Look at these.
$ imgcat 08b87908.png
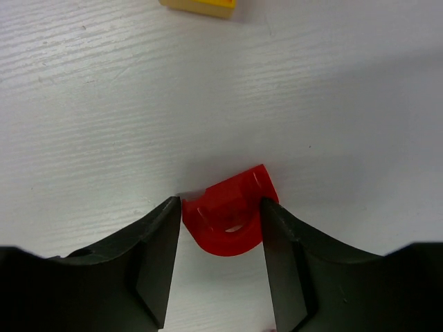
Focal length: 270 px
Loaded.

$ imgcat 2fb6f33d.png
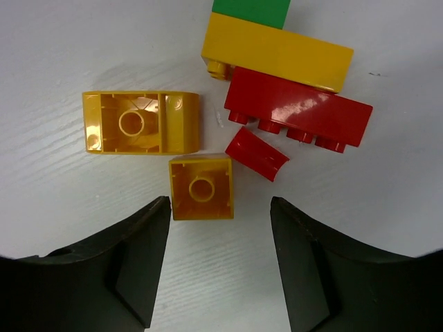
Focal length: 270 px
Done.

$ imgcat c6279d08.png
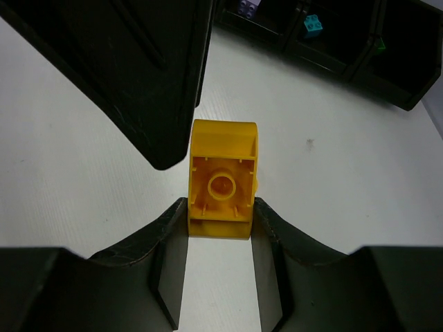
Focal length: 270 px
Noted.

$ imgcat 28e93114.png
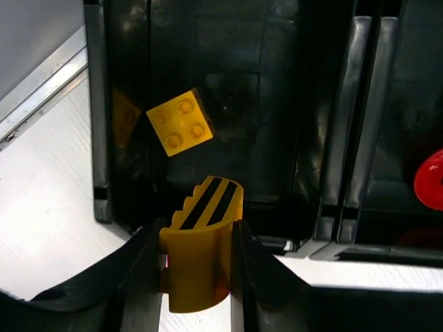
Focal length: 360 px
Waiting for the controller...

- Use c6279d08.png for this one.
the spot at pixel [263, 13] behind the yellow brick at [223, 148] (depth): 35 cm
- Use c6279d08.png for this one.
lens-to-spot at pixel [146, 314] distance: 7 cm
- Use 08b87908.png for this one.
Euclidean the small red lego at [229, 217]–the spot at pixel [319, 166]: 6 cm
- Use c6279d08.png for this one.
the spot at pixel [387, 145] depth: 46 cm
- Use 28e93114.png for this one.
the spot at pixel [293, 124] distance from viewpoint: 24 cm
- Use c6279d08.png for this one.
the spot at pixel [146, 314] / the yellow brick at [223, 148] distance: 7 cm
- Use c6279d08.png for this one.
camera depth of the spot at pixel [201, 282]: 34 cm
